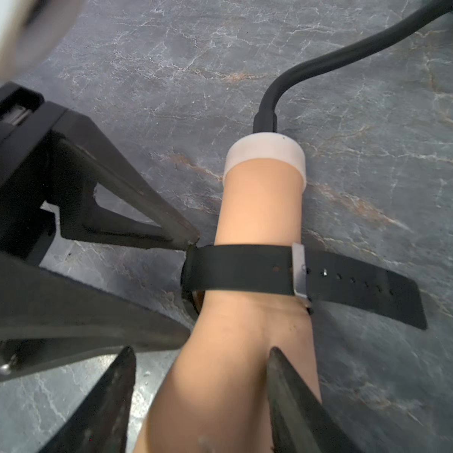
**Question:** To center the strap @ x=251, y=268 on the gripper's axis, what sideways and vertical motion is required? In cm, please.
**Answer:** right by 2.0 / up by 2.7

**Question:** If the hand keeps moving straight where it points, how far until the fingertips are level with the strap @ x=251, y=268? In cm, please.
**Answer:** 2.1

